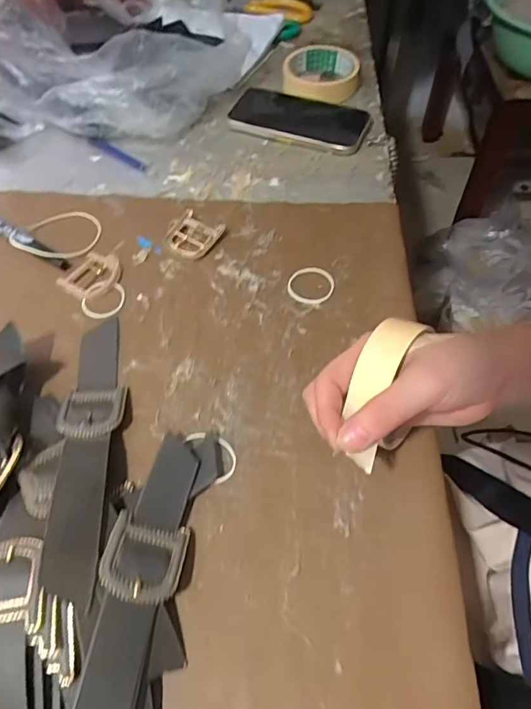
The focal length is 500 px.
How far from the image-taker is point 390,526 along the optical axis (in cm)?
33.3

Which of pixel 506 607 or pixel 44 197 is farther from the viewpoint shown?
pixel 44 197

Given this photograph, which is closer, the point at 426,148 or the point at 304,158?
the point at 304,158

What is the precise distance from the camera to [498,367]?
0.986ft

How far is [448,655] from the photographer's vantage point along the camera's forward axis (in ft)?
0.98

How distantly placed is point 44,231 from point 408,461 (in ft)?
1.32

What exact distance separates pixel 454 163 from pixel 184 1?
118.5cm

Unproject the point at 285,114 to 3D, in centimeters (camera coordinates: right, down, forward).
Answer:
(2.4, -28.9, 59.7)

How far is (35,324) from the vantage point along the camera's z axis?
0.43 meters

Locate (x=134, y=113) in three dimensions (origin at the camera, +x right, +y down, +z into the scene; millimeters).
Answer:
(-138, -253, 519)

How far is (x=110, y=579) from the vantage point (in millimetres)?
288

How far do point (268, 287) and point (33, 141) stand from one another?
36.9 cm

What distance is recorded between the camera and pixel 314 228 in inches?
19.31

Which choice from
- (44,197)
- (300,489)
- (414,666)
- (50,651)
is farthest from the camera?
(44,197)

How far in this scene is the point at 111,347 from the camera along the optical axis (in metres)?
0.42

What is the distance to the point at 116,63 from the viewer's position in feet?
1.63

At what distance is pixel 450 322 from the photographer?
1161mm

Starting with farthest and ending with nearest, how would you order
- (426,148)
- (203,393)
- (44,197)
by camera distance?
(426,148)
(44,197)
(203,393)

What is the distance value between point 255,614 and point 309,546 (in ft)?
0.17

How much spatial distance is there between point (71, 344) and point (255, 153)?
0.30 meters

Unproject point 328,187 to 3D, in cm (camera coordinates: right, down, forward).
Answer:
(6.6, -17.4, 51.8)

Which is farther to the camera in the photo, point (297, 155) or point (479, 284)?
point (479, 284)

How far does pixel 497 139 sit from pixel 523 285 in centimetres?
33.3
